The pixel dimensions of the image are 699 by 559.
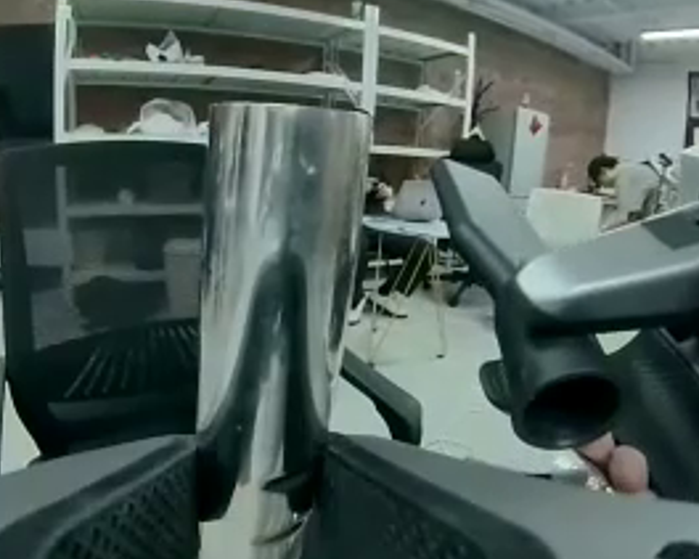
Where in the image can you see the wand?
(274, 343)

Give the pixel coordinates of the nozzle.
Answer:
(618, 295)

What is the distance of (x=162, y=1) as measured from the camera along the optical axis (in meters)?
1.929

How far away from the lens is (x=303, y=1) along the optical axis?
2.974 metres

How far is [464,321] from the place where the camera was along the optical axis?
109.24 inches

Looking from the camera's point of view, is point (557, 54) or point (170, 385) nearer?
point (170, 385)

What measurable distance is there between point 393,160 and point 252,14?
190.6cm

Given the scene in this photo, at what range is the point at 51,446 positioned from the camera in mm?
570

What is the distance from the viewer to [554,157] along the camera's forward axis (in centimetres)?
528.5

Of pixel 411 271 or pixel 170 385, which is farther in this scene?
pixel 411 271

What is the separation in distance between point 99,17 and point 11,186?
2579mm

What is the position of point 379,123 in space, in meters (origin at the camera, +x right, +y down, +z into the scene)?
(0.323, -1.468, 3.678)

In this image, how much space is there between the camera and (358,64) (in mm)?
3358

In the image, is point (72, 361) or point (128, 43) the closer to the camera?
point (72, 361)

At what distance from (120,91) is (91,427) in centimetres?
274.0

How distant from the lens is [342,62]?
327.0 cm

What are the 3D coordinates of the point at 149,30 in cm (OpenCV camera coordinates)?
(-142.3, -187.2, 239.9)

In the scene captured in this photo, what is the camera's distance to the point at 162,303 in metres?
0.671

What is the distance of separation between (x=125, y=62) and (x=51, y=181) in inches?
75.79
